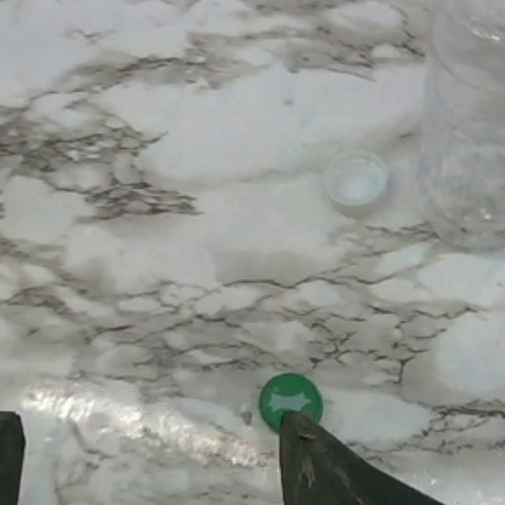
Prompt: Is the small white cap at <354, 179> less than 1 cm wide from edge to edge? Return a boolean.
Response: False

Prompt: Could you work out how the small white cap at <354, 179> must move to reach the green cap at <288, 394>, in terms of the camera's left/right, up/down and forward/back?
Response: Left by 4.0 cm, down by 10.9 cm and back by 3.2 cm.

